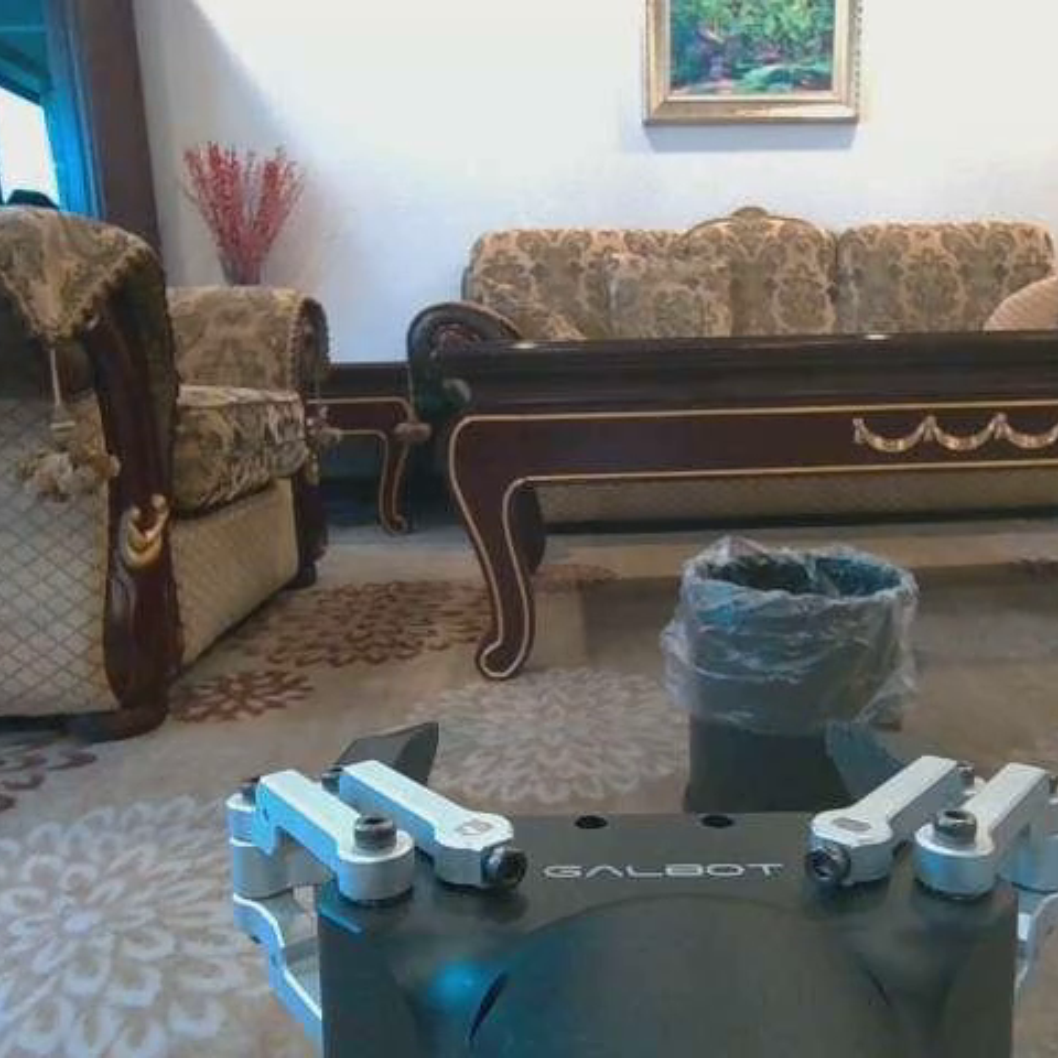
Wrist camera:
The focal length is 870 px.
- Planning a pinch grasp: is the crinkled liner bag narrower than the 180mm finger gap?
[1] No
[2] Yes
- 1
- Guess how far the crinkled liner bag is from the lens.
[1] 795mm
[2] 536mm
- 1
